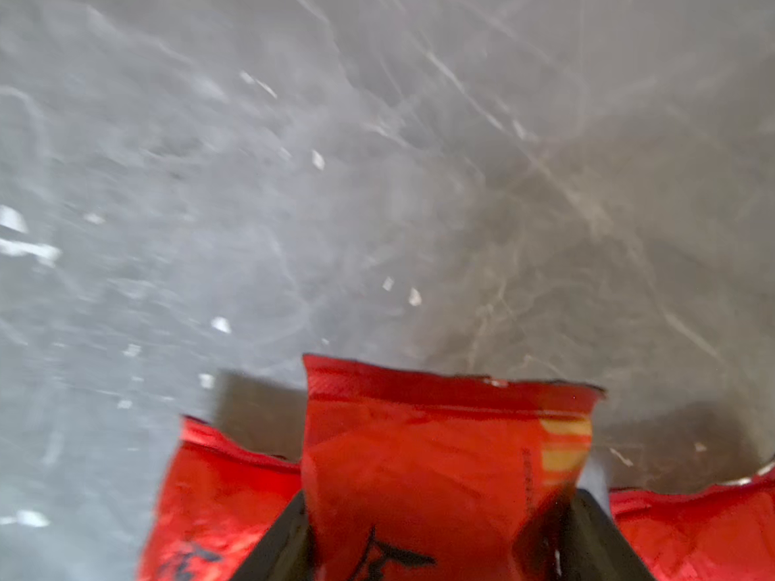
From fingertips to the red sachet near [459, 570], what's the distance? Tell me briefly.
Estimated at 0.7 inches.

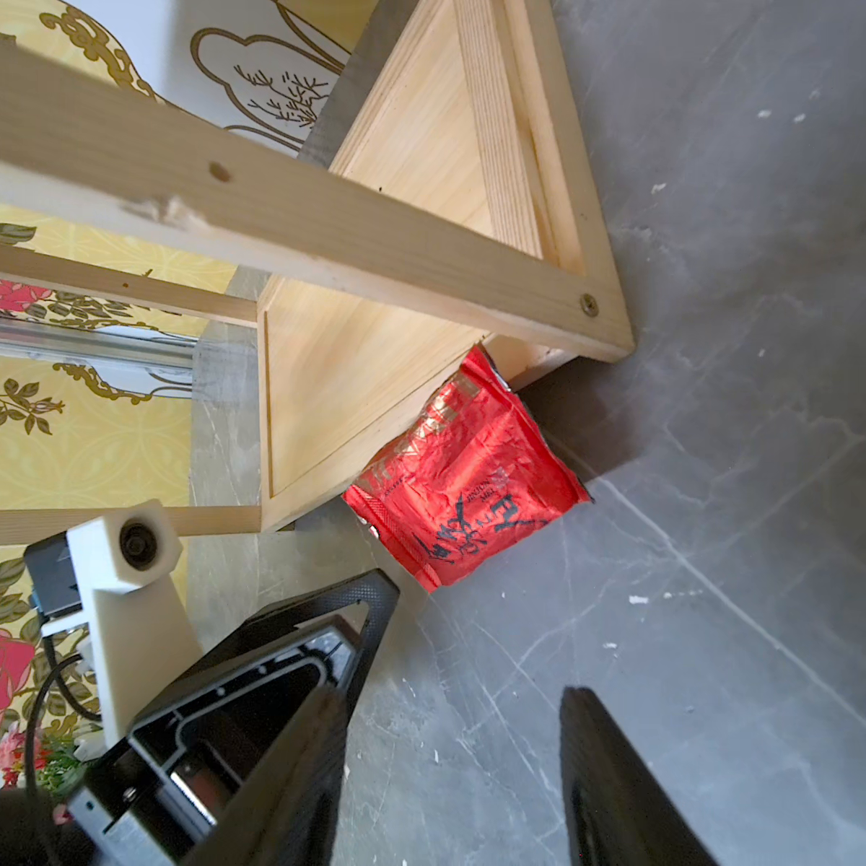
From fingertips to the red sachet near [468, 482], what's the distance? Tell me briefly.
Estimated at 3.0 inches.

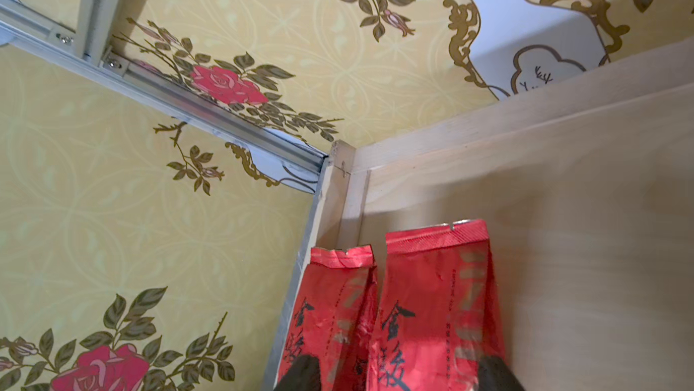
From fingertips to the red sachet near [437, 321], what's the distance? Tell me briefly.
Estimated at 1.7 inches.

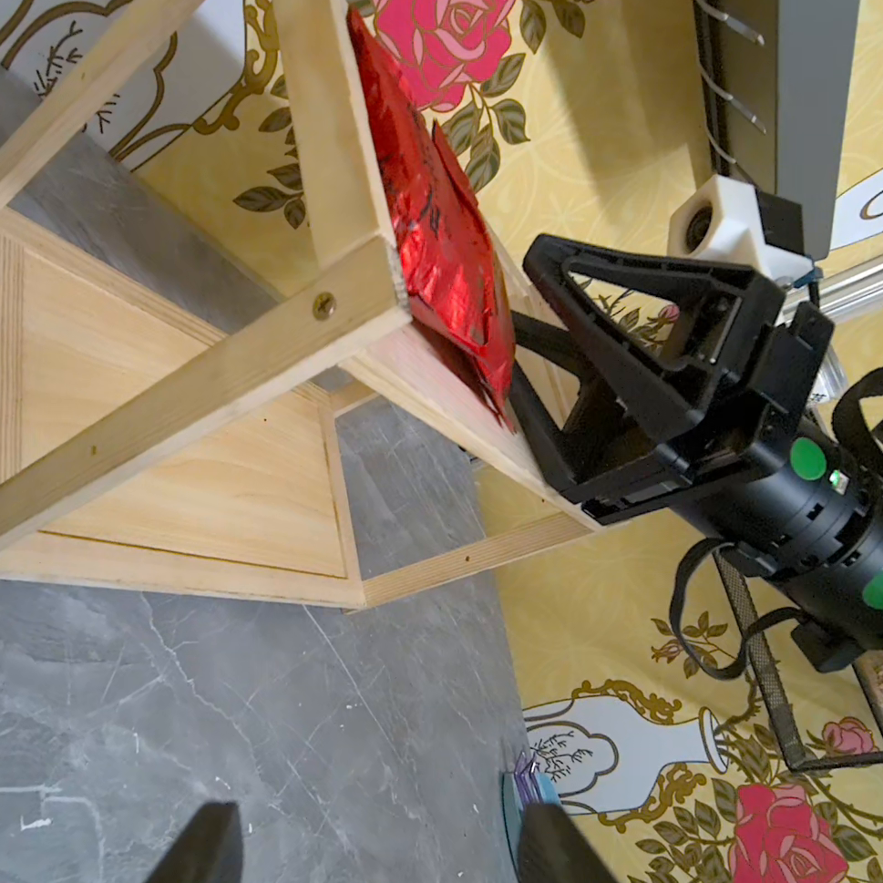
From fingertips to the red sachet near [448, 266], what's the distance? Tell me briefly.
Estimated at 5.5 inches.

